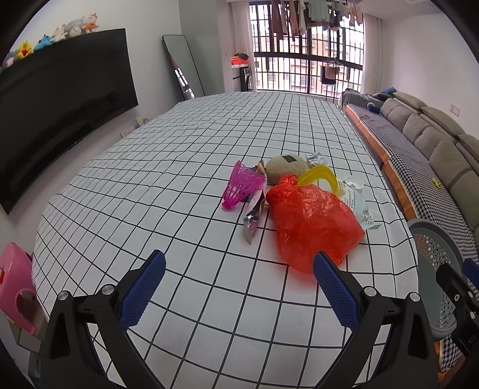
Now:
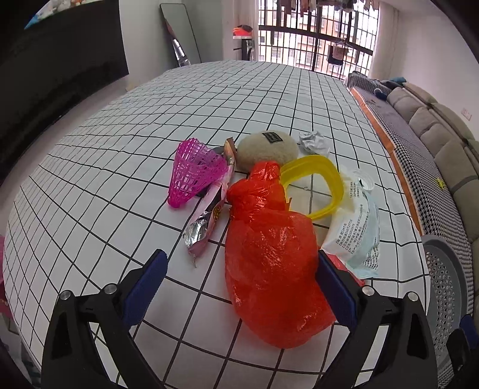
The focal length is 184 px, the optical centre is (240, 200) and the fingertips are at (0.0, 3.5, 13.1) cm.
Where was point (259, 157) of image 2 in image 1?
[283, 172]
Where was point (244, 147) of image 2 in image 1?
[271, 166]
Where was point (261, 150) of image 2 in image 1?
[284, 167]
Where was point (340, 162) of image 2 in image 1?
[337, 172]
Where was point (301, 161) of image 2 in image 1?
[311, 172]
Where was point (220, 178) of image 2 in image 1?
[261, 186]
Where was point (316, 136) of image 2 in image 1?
[318, 155]
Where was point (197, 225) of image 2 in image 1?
[247, 218]
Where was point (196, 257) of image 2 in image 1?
[251, 237]
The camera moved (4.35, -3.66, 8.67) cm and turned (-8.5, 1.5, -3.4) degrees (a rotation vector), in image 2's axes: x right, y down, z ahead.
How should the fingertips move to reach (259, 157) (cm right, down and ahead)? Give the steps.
Match in image 1: (283, 172)
Lens distortion: small
With the camera's turn undone = (283, 172) rotated by (8.5, -1.5, 3.4) degrees = (282, 146)
Parallax in x = 282 - 259 = 23 px
Pixels from centre = 282 - 240 = 42 px
Depth = (focal length * move right - pixels from centre * move ahead) / parallax = (184 * 4.35 - 42 * 8.67) / 23 = (800.4 - 364.14) / 23 = 436.26 / 23 = 19.0 cm
Right of the camera ~ 2.0 cm
Down from the camera ~ -4.6 cm
From the fingertips = (right, down, depth) - fingertips = (2.0, -4.6, 19.0) - (0.0, 3.5, 13.1) = (2.0, -8.1, 5.9) cm
Between the fingers? no
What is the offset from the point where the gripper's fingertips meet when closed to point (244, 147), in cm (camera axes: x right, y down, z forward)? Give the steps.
Match in image 1: (271, 166)
Lens distortion: small
With the camera's turn undone = (271, 166) rotated by (8.5, -1.5, 3.4) degrees = (270, 139)
Parallax in x = 270 - 244 = 26 px
Pixels from centre = 270 - 240 = 30 px
Depth = (focal length * move right - pixels from centre * move ahead) / parallax = (184 * 4.35 - 30 * 8.67) / 26 = (800.4 - 260.1) / 26 = 540.3 / 26 = 20.8 cm
Right of the camera ~ 0.5 cm
Down from the camera ~ -6.2 cm
From the fingertips = (right, down, depth) - fingertips = (0.5, -6.2, 20.8) - (0.0, 3.5, 13.1) = (0.5, -9.7, 7.7) cm
Between the fingers? no
